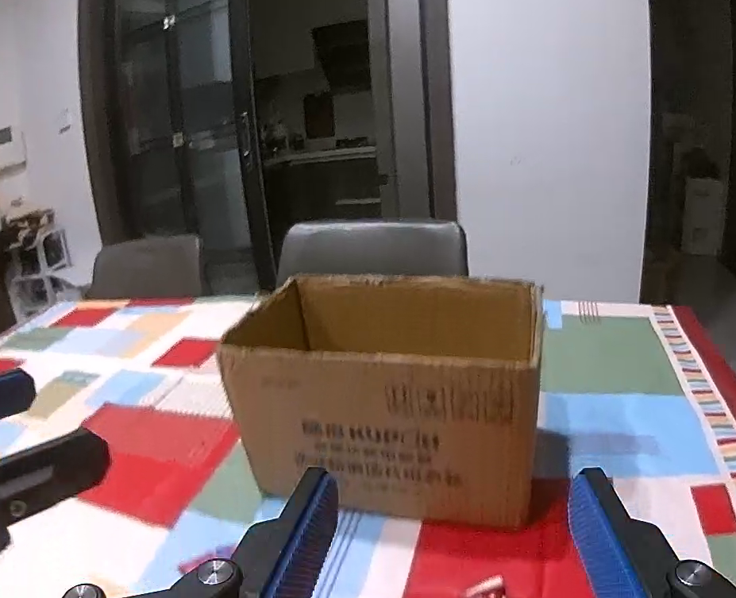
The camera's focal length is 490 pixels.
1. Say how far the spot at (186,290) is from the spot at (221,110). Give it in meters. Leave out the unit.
1.03
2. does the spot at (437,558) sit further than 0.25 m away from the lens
Yes
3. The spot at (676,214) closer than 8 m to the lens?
Yes
